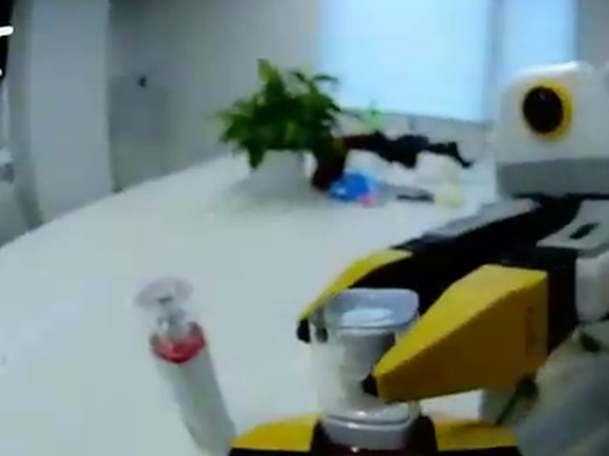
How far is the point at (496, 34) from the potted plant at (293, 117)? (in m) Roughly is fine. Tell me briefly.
roughly 1.6 metres
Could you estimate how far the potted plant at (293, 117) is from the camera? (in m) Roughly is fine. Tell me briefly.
About 0.9 metres from the camera.
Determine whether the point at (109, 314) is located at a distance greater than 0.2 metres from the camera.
yes
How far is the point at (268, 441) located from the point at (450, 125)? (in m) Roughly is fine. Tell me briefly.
Just about 2.2 metres.
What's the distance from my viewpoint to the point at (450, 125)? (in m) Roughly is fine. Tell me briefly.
About 2.0 metres from the camera.
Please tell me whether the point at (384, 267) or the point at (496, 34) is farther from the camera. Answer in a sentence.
The point at (496, 34) lies farther out.
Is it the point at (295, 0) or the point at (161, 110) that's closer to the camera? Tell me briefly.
The point at (295, 0), I think.
